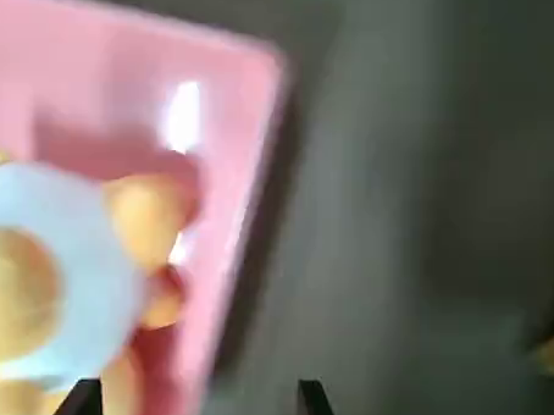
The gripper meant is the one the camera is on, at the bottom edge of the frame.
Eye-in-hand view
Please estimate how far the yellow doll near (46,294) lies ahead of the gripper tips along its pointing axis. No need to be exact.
Close to 10 cm.
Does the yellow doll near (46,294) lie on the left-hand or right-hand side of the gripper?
The yellow doll near (46,294)? left.
